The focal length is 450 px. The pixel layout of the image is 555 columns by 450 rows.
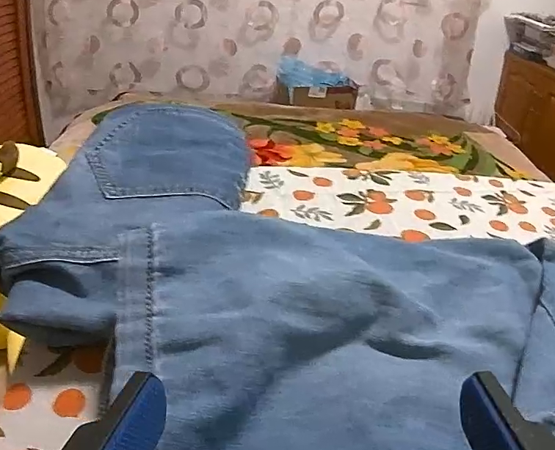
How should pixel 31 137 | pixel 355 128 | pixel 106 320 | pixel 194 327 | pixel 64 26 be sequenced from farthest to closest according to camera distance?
pixel 64 26 → pixel 355 128 → pixel 31 137 → pixel 106 320 → pixel 194 327

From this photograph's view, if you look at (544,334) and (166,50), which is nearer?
(544,334)

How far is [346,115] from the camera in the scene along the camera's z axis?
1.505 meters

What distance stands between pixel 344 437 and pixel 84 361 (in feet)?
0.520

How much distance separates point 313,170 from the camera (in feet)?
1.520

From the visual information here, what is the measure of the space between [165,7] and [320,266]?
194.7 centimetres

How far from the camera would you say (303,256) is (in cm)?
22.2

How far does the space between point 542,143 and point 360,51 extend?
942 millimetres

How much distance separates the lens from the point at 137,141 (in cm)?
38.3

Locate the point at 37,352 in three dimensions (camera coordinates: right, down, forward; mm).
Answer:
(-149, 75, 243)

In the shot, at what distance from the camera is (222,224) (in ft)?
0.748

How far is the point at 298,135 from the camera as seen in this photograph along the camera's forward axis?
131.9cm

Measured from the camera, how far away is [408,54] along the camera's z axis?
2.002 m

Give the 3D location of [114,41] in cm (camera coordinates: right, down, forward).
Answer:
(-74.4, -84.2, 185.7)

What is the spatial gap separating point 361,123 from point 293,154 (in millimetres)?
385

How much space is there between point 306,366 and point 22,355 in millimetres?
177

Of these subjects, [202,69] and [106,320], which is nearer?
[106,320]

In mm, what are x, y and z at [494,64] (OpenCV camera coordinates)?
(1087, -850, 2037)

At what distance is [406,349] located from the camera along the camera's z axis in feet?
0.710

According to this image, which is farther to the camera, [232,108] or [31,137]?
[232,108]

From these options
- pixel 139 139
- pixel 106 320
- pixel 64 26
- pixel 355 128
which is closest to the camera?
pixel 106 320

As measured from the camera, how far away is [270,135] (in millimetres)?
1296

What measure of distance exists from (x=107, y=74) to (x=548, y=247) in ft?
6.724
